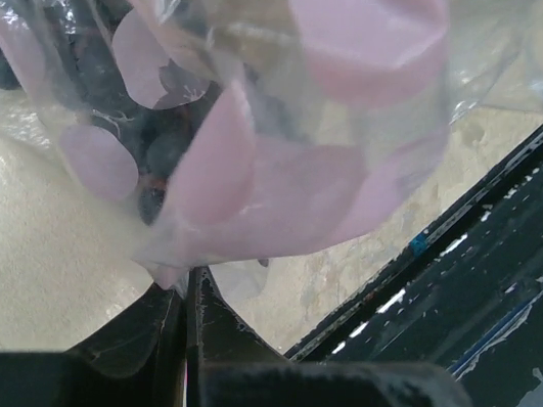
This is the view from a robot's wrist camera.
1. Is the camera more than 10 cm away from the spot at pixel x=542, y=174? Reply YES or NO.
YES
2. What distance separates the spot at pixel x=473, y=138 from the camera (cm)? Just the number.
24.4
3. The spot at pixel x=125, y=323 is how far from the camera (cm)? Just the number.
8.6
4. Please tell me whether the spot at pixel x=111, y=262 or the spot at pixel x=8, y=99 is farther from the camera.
spot at pixel x=111, y=262
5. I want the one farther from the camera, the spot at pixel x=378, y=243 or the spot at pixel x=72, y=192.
spot at pixel x=378, y=243
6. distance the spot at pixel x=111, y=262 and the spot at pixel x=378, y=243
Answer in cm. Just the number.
13.3
